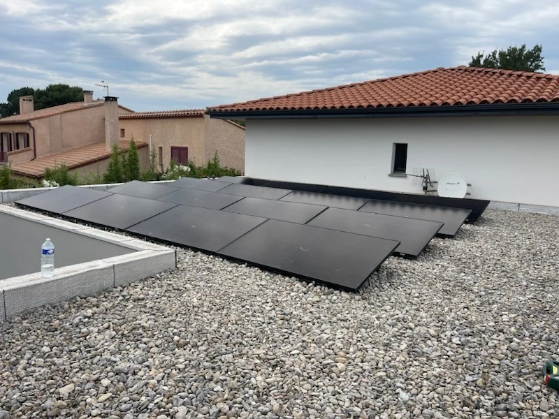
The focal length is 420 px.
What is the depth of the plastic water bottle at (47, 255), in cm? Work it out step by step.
Endpoints: (47, 238), (46, 277)
Physical span ~ 37.7 cm
Span in pixels = sqrt((47 - 46)**2 + (277 - 238)**2) = 39 px
Distance = focal length * physical span / span in pixels = 420 * 37.7 / 39 = 406.0 cm
